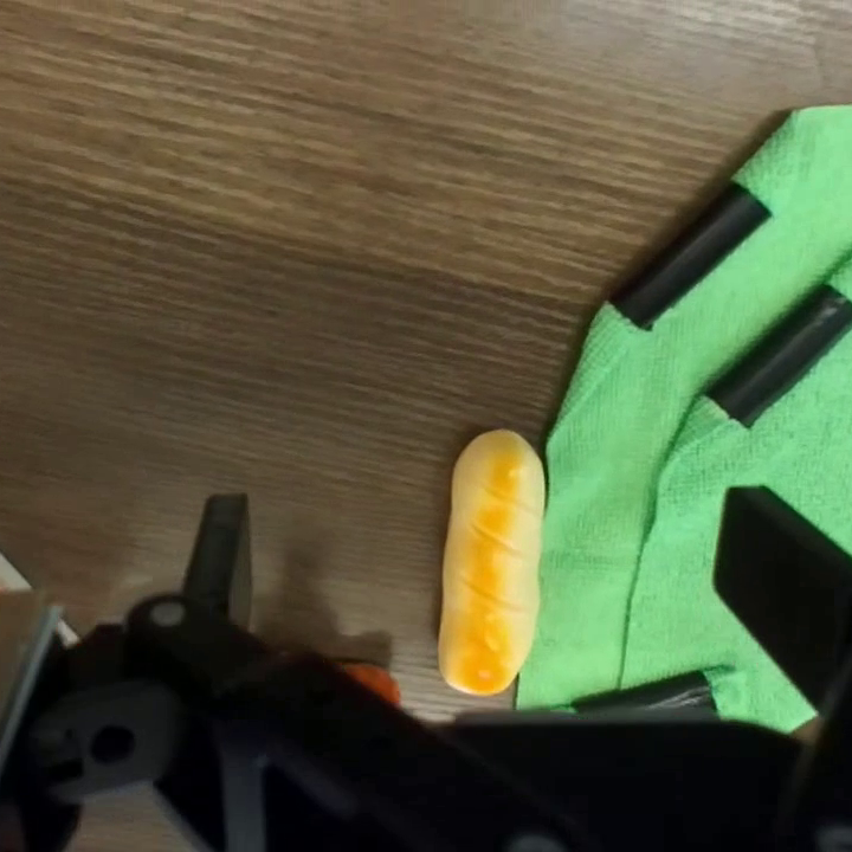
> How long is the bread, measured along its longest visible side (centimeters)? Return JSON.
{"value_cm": 9.6}
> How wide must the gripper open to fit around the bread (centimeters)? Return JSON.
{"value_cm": 3.3}
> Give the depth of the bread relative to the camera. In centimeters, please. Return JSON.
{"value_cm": 29.3}
